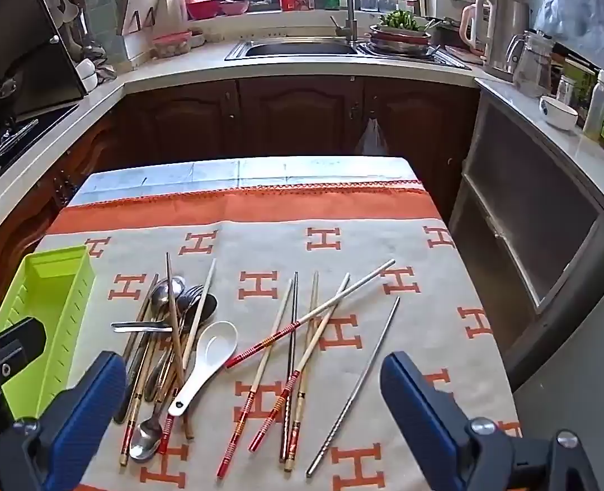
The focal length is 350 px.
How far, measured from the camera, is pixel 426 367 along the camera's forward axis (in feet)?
1.060

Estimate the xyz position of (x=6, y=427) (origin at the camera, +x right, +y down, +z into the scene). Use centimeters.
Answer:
(-8.8, 5.6, 6.3)

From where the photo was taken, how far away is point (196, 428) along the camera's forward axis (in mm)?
272

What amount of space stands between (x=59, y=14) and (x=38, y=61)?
0.266 m

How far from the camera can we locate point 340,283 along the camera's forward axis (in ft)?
1.343

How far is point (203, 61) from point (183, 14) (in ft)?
1.637

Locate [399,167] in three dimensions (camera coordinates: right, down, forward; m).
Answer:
(0.188, -0.147, 0.622)

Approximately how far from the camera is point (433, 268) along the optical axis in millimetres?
428

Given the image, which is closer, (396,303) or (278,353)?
(278,353)

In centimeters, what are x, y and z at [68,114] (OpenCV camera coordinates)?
(-58.1, -34.8, 67.7)

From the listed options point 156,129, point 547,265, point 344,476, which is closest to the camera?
point 344,476

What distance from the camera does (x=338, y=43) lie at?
1.143 m

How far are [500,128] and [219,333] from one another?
880mm

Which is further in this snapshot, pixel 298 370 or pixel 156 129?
pixel 156 129

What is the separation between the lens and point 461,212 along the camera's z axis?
110.5 centimetres

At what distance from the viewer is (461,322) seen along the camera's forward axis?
363 millimetres

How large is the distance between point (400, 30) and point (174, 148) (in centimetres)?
83.3

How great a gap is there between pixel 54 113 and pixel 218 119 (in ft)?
1.582

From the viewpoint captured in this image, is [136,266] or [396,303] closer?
[396,303]

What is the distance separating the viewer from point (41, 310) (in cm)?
35.5

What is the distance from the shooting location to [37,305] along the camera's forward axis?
0.362 m

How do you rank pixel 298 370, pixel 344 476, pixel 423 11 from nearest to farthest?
1. pixel 344 476
2. pixel 298 370
3. pixel 423 11

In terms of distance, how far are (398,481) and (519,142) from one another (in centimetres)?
80.3
